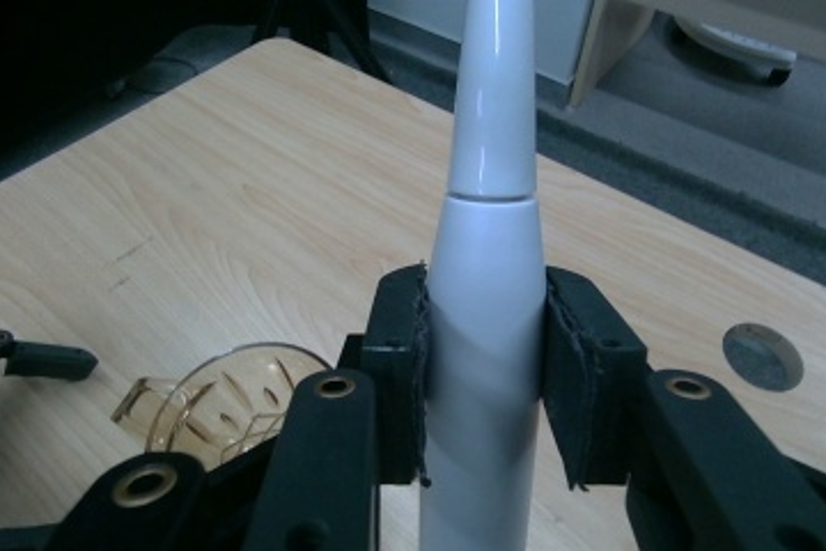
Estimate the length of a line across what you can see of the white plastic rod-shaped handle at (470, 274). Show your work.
Actual size ~ 2.1 cm
Endpoints: (430, 273), (544, 277)
Size in the image = sqrt((544 - 430)**2 + (277 - 273)**2) = 114 px
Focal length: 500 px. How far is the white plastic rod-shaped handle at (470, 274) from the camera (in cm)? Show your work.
Distance from the camera = focal length * actual size / size in the image = 500 * 2.1 / 114 = 9.2 cm
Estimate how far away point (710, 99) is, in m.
1.44
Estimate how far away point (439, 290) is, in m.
0.09
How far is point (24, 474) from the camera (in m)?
0.27
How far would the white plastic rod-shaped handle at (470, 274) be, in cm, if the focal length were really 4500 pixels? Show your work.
Distance from the camera = focal length * actual size / size in the image = 4500 * 2.1 / 114 = 82.9 cm
